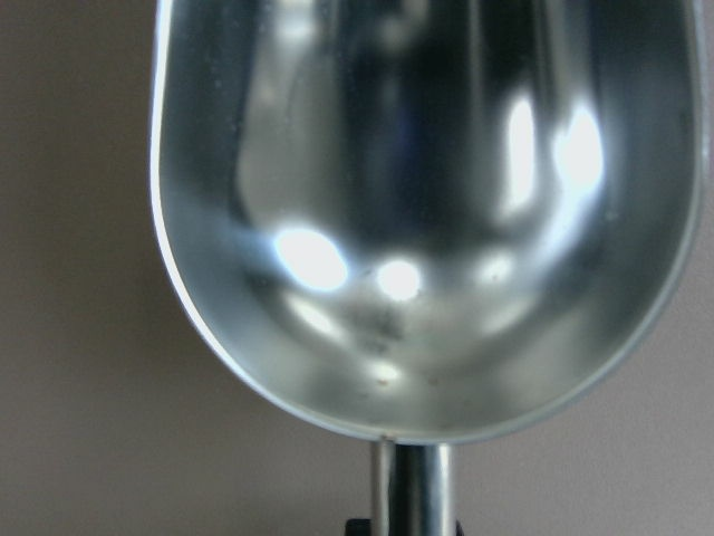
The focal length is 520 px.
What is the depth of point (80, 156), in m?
0.150
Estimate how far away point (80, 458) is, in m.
0.175
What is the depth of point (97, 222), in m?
0.154
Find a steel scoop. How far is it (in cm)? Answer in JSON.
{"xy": [425, 203], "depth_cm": 12.8}
